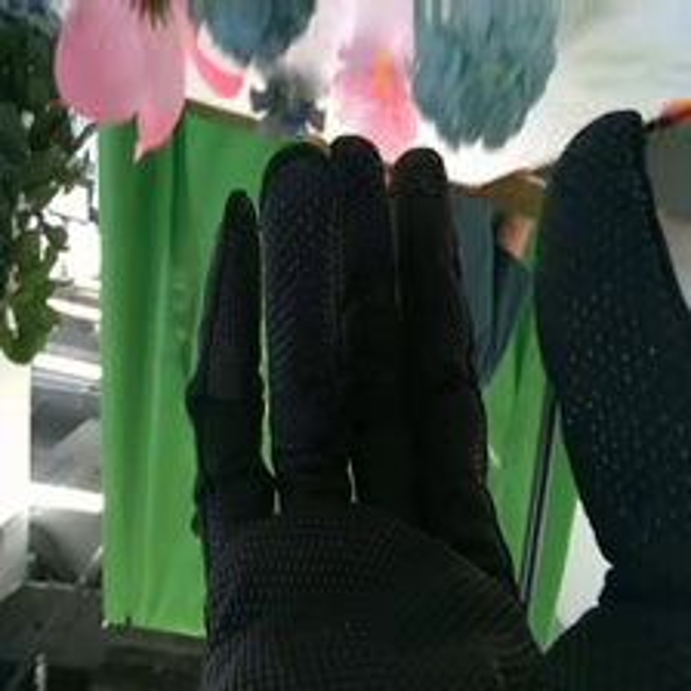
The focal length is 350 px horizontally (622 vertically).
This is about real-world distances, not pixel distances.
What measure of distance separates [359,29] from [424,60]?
6.3 cm

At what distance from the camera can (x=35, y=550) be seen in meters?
2.616

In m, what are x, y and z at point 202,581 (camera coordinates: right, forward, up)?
(-0.574, 1.356, -0.525)

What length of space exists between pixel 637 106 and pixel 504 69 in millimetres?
110

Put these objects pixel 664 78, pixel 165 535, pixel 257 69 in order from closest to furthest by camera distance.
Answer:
pixel 664 78
pixel 257 69
pixel 165 535

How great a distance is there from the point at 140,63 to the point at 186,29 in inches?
0.96

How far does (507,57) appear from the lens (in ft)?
0.324

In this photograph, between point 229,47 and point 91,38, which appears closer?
point 229,47

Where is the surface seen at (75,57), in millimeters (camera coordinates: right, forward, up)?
(-117, 148, 69)

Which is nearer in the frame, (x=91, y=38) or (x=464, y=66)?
(x=464, y=66)

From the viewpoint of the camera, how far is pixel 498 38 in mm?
97

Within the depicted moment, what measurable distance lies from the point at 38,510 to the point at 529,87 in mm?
3530

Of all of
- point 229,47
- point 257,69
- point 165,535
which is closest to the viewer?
point 229,47

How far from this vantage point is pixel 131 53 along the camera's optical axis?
0.155 m

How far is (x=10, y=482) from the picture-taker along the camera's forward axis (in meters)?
2.499

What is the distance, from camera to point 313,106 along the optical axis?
0.238 meters

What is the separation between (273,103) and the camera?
230 mm

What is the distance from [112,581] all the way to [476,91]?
152.8cm

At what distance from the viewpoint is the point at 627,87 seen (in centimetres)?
14.9

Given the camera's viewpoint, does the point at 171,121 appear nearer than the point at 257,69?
Yes

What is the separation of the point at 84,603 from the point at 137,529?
5.998 feet

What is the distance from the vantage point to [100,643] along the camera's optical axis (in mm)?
2328

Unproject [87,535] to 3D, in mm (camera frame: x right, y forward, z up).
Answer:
(-2025, 2679, -839)
